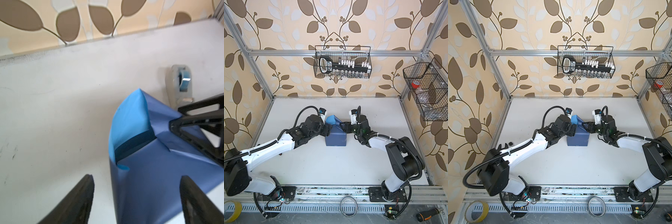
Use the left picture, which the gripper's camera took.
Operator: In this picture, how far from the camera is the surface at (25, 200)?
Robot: 264 millimeters or so.
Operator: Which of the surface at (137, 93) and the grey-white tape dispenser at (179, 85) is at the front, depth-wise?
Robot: The surface at (137, 93), it seems.
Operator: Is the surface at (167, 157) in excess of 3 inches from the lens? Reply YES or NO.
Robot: YES.
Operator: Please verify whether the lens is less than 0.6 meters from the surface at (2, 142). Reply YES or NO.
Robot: YES.
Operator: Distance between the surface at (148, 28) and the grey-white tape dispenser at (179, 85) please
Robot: 307 millimeters
